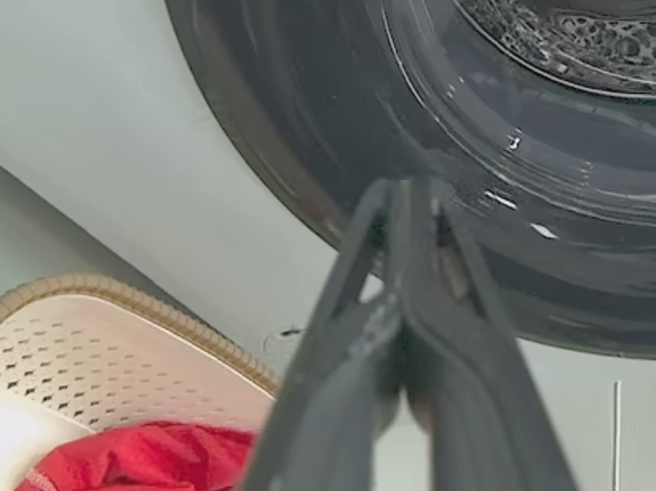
Using depth, how far is point (47, 335) from point (584, 273) in millimetres? A rough figure will do. Answer in JSON.
Answer:
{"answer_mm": 339}
Looking at this photo, what's the depth of point (637, 64) in millimetres? A rough figure will do. Answer in JSON.
Answer:
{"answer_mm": 429}
What's the length of the vector from point (189, 39) to point (637, 64) in millimetres? A rough figure will do. Answer in JSON.
Answer:
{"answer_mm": 252}
Is point (214, 86) less than 680 mm from the camera? Answer in JSON.
Answer:
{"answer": true}
Please tell me the depth of point (260, 297) as seen from the camera. Give it in millimetres. A rough figure will do. Answer in JSON.
Answer:
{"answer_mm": 621}
